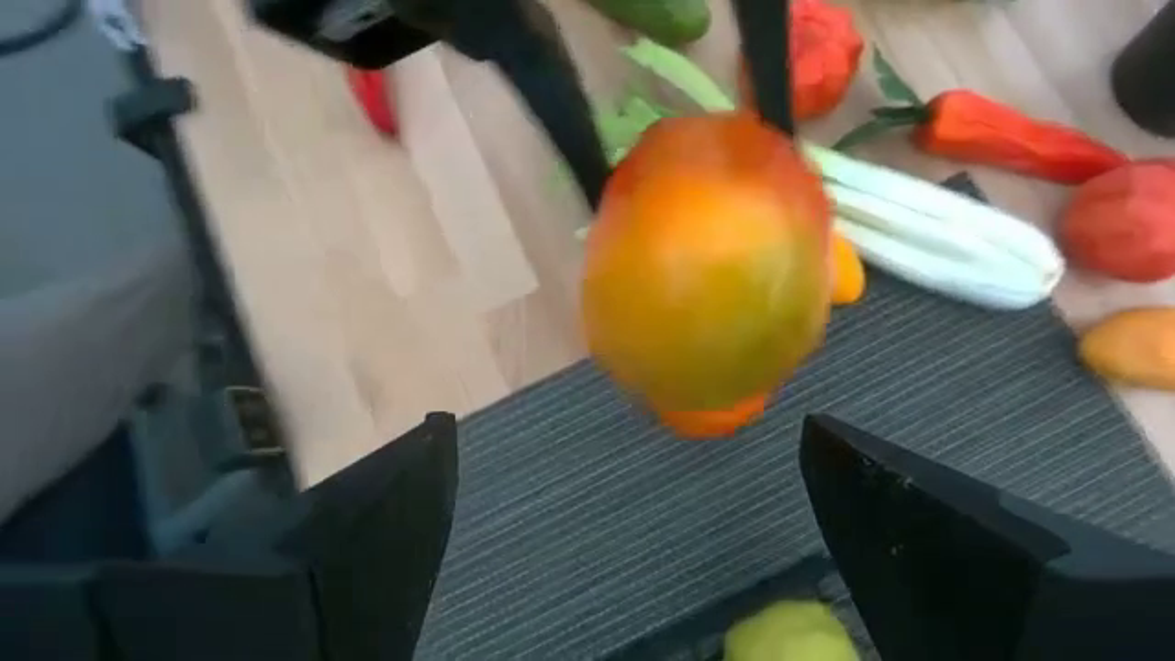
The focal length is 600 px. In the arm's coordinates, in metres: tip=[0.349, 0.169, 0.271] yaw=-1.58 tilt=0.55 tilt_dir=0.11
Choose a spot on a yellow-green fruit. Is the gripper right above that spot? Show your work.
Yellow-green fruit: pixel (790, 632)
Where the gripper would land: (629, 442)
Offset right in the picture ≈ 0.082 m
Offset up in the picture ≈ -0.098 m
Picture right, in the arm's axes = (cos(yaw), sin(yaw)) = (cos(-1.58), sin(-1.58)) = (-0.009, -1.000)
Picture up, in the arm's axes = (-sin(yaw), cos(yaw)) = (1.000, -0.009)
Move = offset right × picture right + offset up × picture up = 0.082 × (-0.009, -1.000) + (-0.098) × (1.000, -0.009) = (-0.099, -0.081) m
New position = tip + move = (0.349, 0.169) + (-0.099, -0.081) = (0.250, 0.088) m
Length of the move = √((-0.099)² + (-0.081)²) = 0.128 m
Lined up (within 0.02 m)? 0.128 ≥ 0.02, so no
